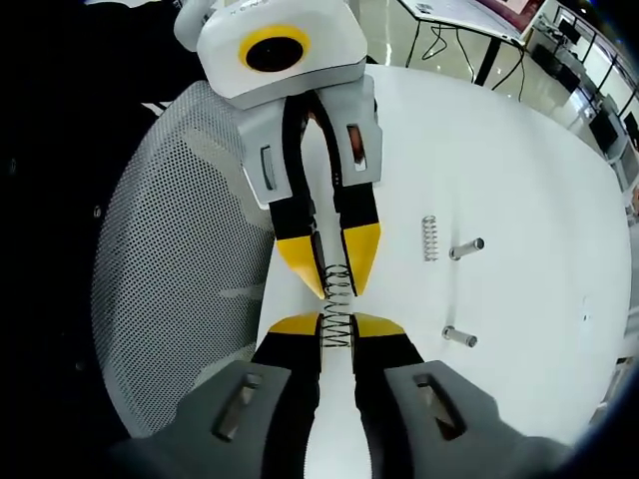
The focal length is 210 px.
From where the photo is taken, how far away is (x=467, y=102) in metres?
0.30

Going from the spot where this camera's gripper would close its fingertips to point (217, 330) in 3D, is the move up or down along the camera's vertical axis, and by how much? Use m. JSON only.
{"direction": "down", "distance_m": 0.058}

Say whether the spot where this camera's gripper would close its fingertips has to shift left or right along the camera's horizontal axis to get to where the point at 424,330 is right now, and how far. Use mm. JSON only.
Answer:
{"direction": "right", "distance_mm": 102}

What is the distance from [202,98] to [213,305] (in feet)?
0.73

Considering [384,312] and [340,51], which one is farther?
[384,312]

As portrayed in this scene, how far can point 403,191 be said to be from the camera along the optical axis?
25.4 centimetres

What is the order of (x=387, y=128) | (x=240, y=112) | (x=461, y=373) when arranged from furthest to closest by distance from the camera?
1. (x=387, y=128)
2. (x=461, y=373)
3. (x=240, y=112)

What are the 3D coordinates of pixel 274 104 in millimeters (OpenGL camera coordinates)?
(-30, 70, -102)

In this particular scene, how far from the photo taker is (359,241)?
11.9 centimetres

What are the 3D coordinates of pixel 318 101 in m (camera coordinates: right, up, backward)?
(-0.006, 0.070, -0.101)

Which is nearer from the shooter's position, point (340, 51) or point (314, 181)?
point (340, 51)

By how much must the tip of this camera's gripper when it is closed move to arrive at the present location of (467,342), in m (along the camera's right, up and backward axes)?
(0.127, -0.045, -0.021)

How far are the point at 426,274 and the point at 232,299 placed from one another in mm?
229

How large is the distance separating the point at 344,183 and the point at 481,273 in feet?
0.72

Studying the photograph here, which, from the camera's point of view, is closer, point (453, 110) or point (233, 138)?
point (233, 138)

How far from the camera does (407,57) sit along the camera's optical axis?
1.41 m

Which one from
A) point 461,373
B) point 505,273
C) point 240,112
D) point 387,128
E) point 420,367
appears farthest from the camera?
point 387,128

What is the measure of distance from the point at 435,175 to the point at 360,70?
21.8 cm

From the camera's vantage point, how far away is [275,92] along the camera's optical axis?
89mm

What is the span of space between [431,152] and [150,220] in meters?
0.35

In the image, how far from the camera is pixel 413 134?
0.929 ft

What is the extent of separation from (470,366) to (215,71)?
33.5cm

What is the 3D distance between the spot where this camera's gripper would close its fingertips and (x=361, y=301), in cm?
9.7

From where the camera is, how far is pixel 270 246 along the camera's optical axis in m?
0.28

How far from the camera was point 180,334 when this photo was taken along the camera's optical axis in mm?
163

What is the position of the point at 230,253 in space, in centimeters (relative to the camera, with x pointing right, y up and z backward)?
(-11.2, -2.8, -22.4)

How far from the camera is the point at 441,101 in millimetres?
305
